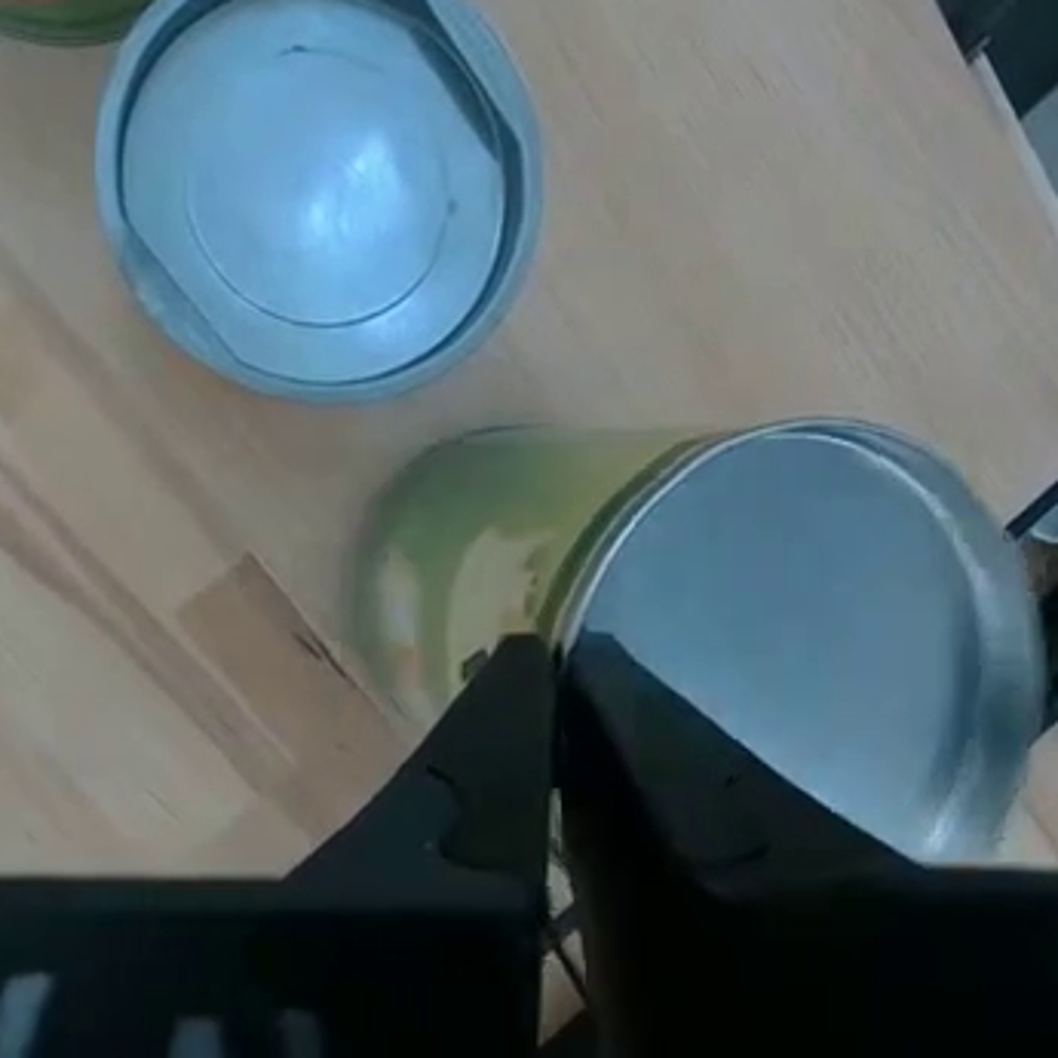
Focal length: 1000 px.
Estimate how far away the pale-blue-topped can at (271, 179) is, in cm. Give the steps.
Real span ≈ 6.2 cm
Endpoints: (96, 179), (541, 179)
Span in the image = 541 − 96 = 445 px
Distance from the camera = focal length × real span ÷ span in the image = 1000 × 6.2 ÷ 445 = 13.9 cm
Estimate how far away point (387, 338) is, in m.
0.144
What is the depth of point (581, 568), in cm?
10.5
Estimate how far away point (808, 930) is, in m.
0.045
